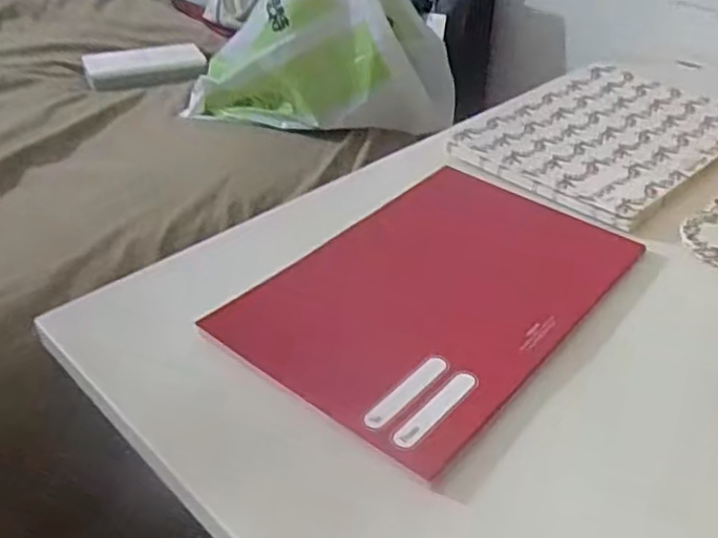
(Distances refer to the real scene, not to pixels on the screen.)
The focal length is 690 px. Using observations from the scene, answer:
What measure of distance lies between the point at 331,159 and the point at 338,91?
0.259ft

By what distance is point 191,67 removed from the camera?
105.7cm

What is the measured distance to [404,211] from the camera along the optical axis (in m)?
0.52

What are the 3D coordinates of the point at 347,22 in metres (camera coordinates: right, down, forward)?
(-0.011, -0.273, 0.790)

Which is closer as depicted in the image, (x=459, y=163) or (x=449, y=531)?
(x=449, y=531)

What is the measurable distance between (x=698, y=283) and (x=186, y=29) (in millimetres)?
941

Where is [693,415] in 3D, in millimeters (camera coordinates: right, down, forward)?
(175, 77, 352)

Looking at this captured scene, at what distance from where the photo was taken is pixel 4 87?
96.9 cm

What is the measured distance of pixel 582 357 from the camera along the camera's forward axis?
1.298 ft

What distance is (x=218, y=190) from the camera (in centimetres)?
77.9

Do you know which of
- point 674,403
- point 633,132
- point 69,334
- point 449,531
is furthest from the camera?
point 633,132

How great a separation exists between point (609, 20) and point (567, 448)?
2.272 feet

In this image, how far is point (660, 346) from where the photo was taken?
0.40m

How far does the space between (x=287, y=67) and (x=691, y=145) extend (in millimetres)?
457

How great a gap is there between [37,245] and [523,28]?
2.200ft

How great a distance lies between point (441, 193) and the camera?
0.54m

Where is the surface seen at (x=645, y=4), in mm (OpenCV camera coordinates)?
(343, -315, 833)

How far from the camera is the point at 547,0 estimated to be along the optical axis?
0.92 meters

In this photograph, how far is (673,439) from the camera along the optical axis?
34.0cm

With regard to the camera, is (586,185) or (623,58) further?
(623,58)

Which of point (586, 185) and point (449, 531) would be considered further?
point (586, 185)

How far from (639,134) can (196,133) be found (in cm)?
51.8

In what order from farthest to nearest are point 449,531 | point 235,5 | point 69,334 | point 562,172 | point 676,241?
point 235,5 → point 562,172 → point 676,241 → point 69,334 → point 449,531
